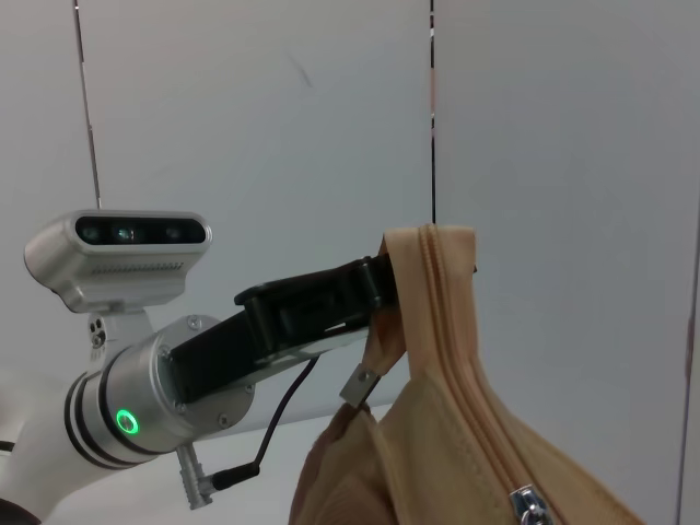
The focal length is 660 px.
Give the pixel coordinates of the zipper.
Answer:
(446, 327)

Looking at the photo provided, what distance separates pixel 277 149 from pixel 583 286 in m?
0.383

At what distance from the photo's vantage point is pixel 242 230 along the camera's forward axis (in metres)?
0.805

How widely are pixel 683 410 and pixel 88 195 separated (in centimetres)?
63.2

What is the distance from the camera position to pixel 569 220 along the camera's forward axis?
0.674m

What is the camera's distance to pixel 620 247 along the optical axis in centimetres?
61.3

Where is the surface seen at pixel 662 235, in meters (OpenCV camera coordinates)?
(0.259, -0.024, 0.569)

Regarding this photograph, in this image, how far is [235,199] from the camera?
794 mm

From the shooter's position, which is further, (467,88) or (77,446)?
(467,88)

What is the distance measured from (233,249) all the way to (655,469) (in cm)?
50.8

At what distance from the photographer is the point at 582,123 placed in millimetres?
643

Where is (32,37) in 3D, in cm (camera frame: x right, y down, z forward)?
(-33.4, -23.3, 68.8)

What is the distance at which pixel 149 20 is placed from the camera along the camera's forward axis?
72.0cm

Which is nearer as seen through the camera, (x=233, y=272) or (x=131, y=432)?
(x=131, y=432)

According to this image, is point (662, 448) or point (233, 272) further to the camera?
point (233, 272)

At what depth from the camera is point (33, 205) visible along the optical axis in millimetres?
723

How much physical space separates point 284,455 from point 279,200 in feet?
1.003

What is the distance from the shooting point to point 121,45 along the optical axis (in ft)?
2.353
